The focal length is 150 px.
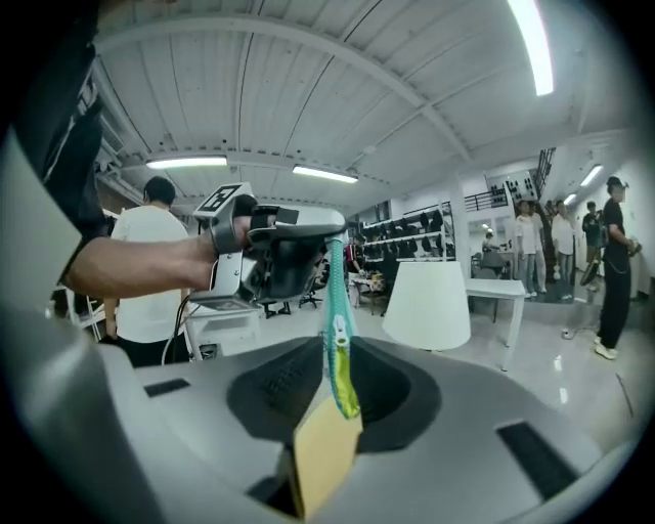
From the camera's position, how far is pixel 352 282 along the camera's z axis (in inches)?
130.64

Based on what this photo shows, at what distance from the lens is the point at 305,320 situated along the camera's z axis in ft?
9.21

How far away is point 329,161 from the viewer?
2.65 m

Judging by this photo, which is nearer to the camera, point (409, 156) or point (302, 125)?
point (302, 125)

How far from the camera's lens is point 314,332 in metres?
2.33

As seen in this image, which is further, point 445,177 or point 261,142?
point 445,177

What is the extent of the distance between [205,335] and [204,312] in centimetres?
25.5

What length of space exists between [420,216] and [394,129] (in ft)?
4.86

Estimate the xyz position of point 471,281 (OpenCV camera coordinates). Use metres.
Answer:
(1.629, 0.257, 1.435)

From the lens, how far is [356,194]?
13.872 feet

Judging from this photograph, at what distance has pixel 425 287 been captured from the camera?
291 millimetres

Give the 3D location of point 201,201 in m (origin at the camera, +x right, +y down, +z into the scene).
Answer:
(-3.529, -1.594, 3.298)

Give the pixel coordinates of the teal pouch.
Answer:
[336,292]

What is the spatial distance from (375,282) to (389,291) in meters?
0.33

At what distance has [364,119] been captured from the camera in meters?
1.64

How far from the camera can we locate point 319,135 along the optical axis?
195.0cm

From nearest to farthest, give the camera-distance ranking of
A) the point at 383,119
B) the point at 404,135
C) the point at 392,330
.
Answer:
the point at 392,330
the point at 383,119
the point at 404,135

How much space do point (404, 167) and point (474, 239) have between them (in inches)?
250.89
